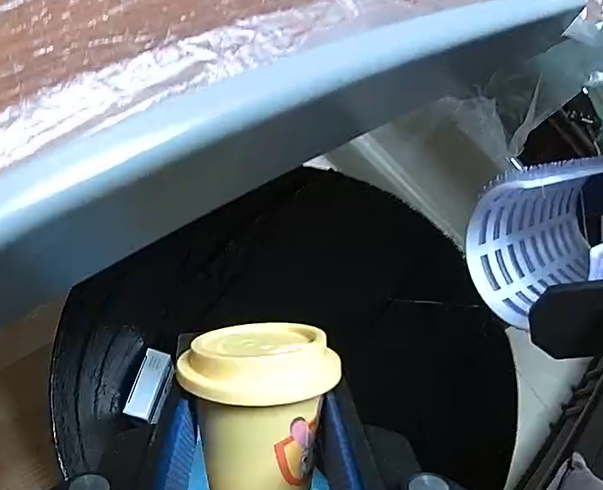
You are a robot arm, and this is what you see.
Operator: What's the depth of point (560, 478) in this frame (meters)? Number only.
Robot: 0.66
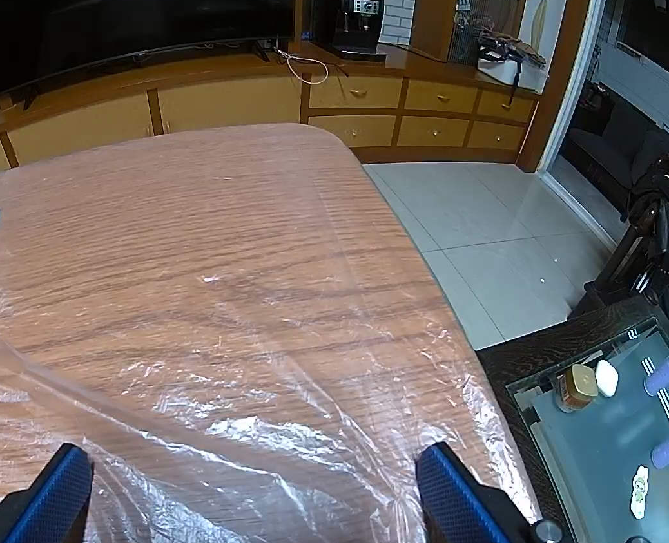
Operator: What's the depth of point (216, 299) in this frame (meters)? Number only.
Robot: 0.15
